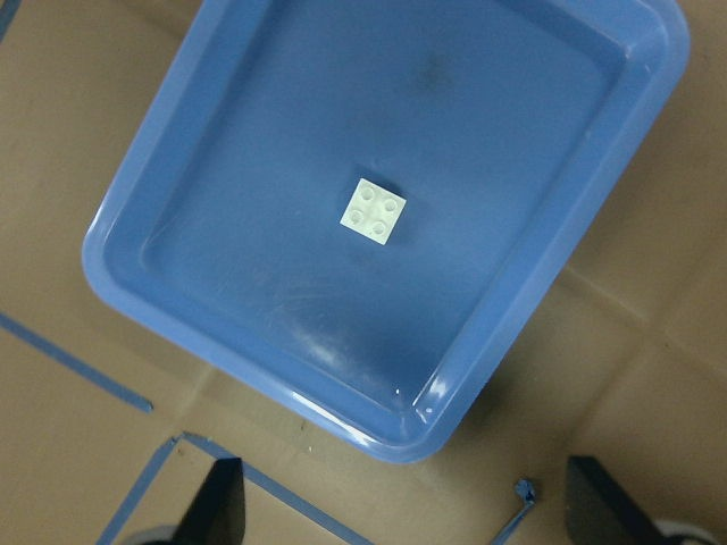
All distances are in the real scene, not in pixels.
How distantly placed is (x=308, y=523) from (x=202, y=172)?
0.861ft

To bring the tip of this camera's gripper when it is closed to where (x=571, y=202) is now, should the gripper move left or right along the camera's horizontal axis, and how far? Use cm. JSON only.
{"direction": "right", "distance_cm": 11.5}

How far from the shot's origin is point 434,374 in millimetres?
368

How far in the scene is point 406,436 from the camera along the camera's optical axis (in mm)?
350

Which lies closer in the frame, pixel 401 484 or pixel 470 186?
pixel 470 186

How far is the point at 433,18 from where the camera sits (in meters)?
0.338

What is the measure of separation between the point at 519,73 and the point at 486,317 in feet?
0.526

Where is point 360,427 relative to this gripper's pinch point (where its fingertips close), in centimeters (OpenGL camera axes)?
(-1.6, -4.2, -18.2)

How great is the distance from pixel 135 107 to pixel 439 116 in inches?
7.94

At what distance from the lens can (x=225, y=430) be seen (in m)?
0.378

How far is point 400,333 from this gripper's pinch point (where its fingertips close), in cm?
20.6

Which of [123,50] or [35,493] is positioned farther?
[35,493]

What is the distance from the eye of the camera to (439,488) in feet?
1.244

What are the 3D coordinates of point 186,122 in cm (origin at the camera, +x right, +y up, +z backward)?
(-11.4, 9.7, -33.5)

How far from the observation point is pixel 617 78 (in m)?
0.339

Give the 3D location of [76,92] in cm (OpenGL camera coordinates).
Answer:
(-19.4, 12.2, -35.1)

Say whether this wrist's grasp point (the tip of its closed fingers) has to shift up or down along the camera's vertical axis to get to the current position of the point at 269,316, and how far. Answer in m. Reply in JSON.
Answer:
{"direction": "up", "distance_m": 0.029}

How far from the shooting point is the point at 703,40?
336 mm

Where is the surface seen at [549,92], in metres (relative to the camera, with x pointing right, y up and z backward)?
(0.119, 0.118, -0.342)

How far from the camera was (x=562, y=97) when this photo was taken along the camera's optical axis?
0.342 meters

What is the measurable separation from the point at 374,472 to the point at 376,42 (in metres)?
0.295

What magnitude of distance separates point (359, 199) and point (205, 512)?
0.794 ft

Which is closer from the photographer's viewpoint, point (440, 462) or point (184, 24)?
point (184, 24)

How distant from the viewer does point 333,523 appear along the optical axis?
0.385m

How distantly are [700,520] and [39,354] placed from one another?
0.489m
